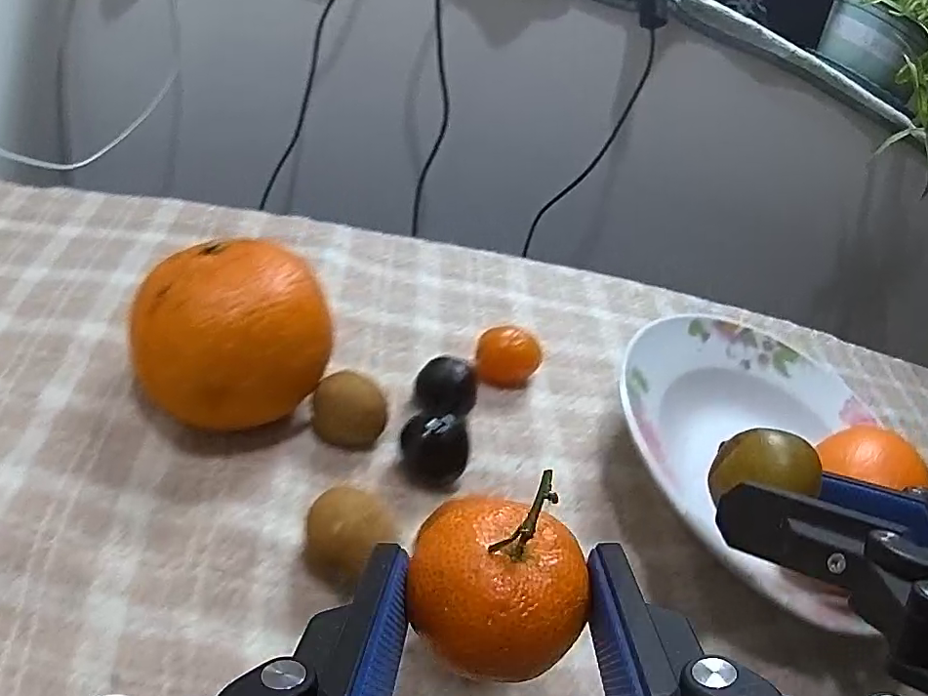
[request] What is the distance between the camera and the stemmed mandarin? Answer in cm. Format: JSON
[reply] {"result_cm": 10.4}
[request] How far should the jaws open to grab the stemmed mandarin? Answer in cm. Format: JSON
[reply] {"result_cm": 3.6}
